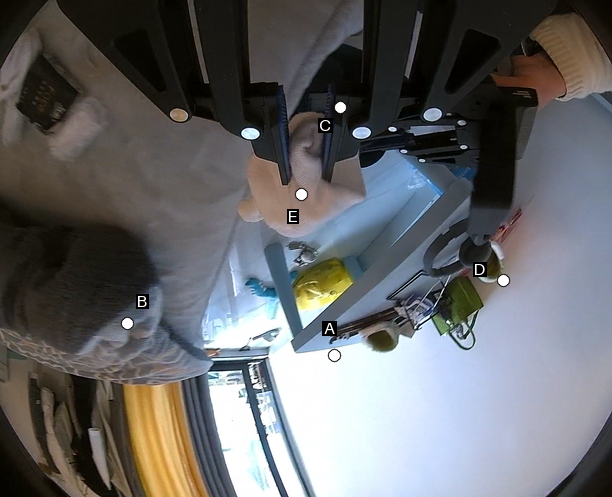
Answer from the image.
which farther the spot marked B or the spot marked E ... The spot marked B.
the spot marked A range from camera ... 1333 mm.
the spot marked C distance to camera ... 68 mm.
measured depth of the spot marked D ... 606 mm.
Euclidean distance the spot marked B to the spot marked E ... 209 mm.
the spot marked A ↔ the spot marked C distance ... 1493 mm.
